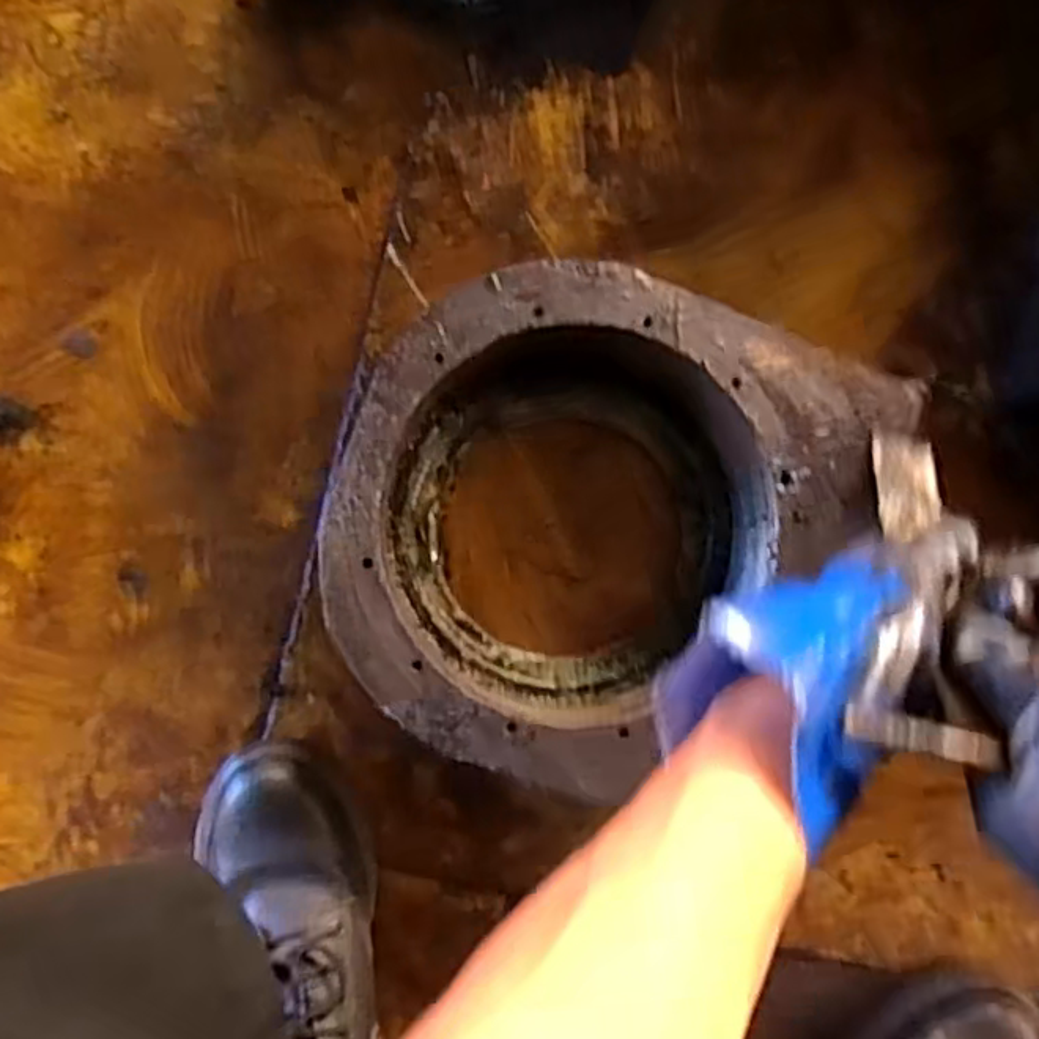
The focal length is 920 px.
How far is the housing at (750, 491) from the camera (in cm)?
57.4
